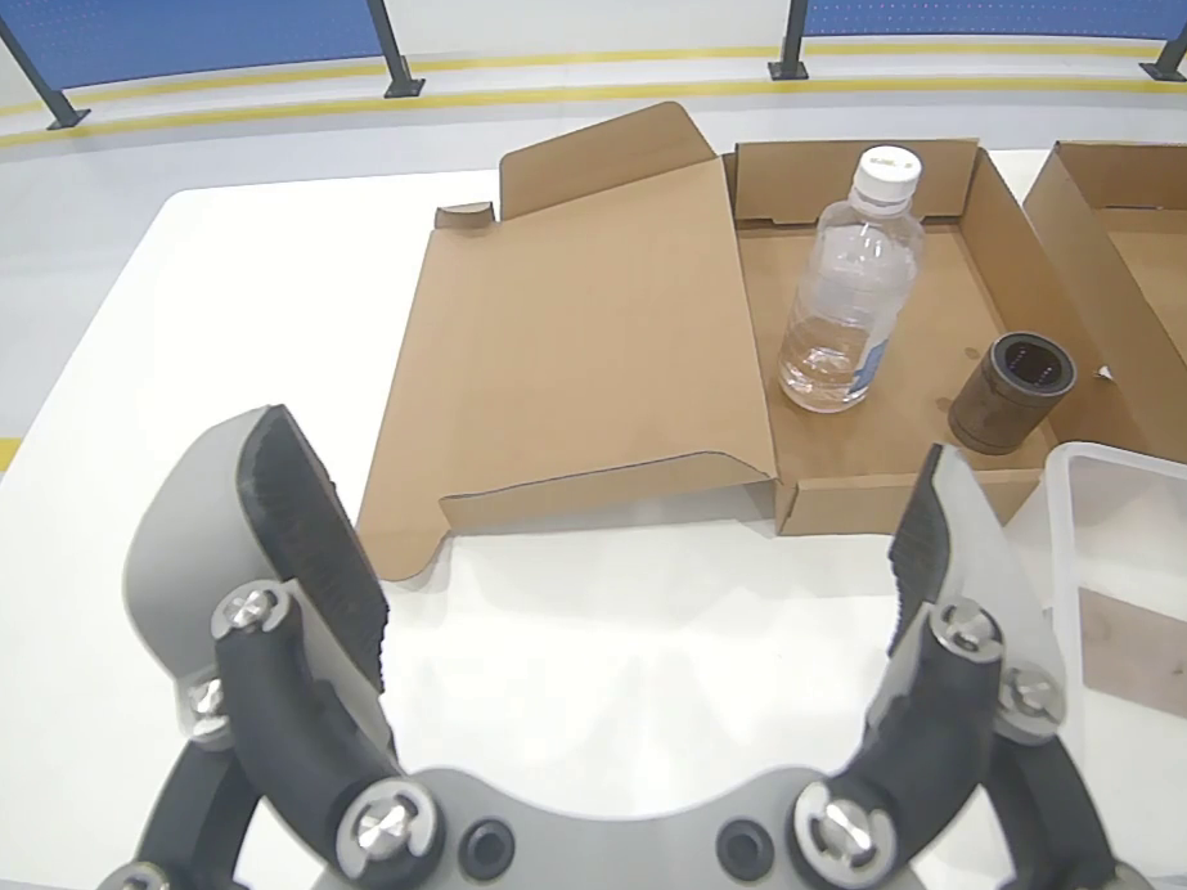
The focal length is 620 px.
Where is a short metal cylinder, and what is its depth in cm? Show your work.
Position in the image: (1024, 372)
Opposite edges: (977, 364), (1041, 421)
Apparent size = √((1041 - 977)² + (421 - 364)²) = 86 px
Physical size ≈ 5.1 cm
Depth = focal length × physical size / apparent size = 620 × 5.1 / 86 = 36.8 cm
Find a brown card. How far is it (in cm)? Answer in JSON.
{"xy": [1122, 630], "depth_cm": 34.3}
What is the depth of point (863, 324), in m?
0.36
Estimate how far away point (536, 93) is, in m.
2.23
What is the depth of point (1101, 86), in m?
2.12
